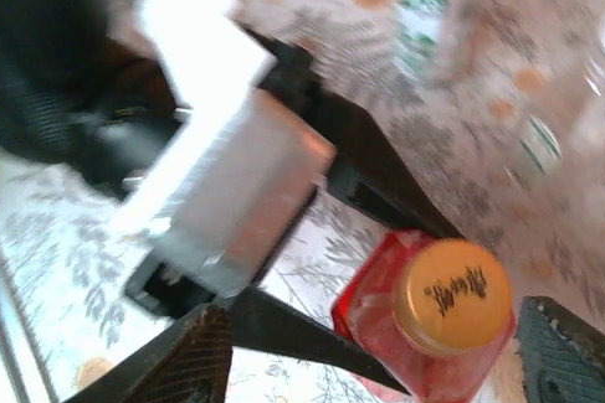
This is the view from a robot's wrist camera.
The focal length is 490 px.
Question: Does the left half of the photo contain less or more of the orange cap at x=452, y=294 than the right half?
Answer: less

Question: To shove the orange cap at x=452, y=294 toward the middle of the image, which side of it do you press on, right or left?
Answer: right

